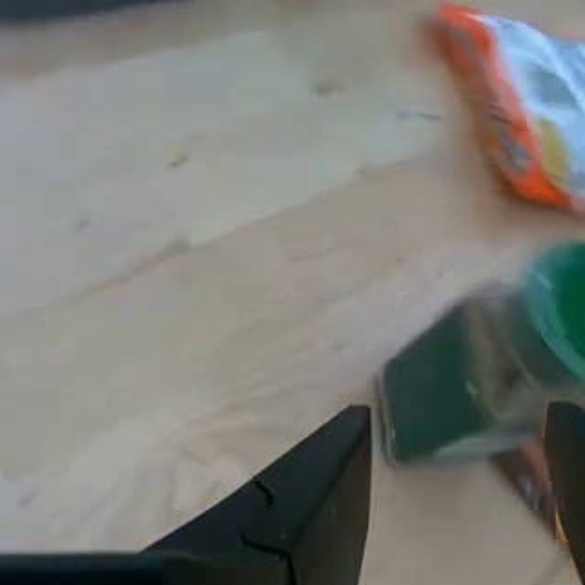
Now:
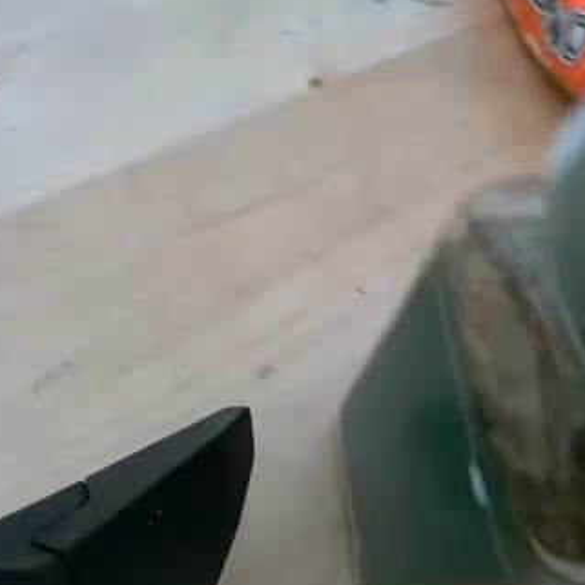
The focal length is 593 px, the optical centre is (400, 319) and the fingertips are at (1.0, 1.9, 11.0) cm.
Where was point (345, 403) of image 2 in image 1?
[385, 369]
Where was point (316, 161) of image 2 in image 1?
[361, 225]
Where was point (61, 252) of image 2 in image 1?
[225, 272]
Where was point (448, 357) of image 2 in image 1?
[462, 345]
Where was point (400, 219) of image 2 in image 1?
[409, 265]
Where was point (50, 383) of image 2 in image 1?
[225, 345]
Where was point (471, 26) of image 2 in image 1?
[457, 135]
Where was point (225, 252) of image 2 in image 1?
[311, 277]
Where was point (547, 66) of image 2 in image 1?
[503, 173]
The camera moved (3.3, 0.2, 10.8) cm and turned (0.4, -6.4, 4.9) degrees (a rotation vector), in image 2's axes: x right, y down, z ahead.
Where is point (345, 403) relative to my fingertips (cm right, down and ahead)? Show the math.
Same point in image 1: (385, 369)
Lens distortion: small
Corrected for the turn = (385, 369) rotated by (-0.4, 6.4, -4.9) degrees = (456, 372)
Shift in x = 456 − 345 = 111 px
Pixels from centre = 456 − 400 = 56 px
Depth = (focal length × move right − pixels from centre × move ahead) / shift = (593 × 3.3 − 56 × 10.8) / 111 = (1956.9 − 604.8) / 111 = 1352.1 / 111 = 12.2 cm
Right of the camera = (x − centre x) × depth / focal length = (345 − 400) × 12.2 / 593 = -1.1 cm
Down from the camera = (y − centre y) × depth / focal length = (403 − 319) × 12.2 / 593 = 1.7 cm
Offset = (right, down, depth) − fingertips = (-1.1, 1.7, 12.2) − (1.0, 1.9, 11.0) = (-2.1, -0.2, 1.2) cm
Between the fingers? maybe
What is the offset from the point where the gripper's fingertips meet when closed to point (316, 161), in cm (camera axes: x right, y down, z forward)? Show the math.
Same point in image 1: (361, 225)
Lens distortion: small
Corrected for the turn = (361, 225) rotated by (-0.4, 6.4, -4.9) degrees = (420, 230)
Shift in x = 420 − 316 = 104 px
Pixels from centre = 420 − 400 = 20 px
Depth = (focal length × move right − pixels from centre × move ahead) / shift = (593 × 3.3 − 20 × 10.8) / 104 = (1956.9 − 216) / 104 = 1740.9 / 104 = 16.7 cm
Right of the camera = (x − centre x) × depth / focal length = (316 − 400) × 16.7 / 593 = -2.4 cm
Down from the camera = (y − centre y) × depth / focal length = (161 − 319) × 16.7 / 593 = -4.4 cm
Offset = (right, down, depth) − fingertips = (-2.4, -4.4, 16.7) − (1.0, 1.9, 11.0) = (-3.4, -6.3, 5.7) cm
Between the fingers? no
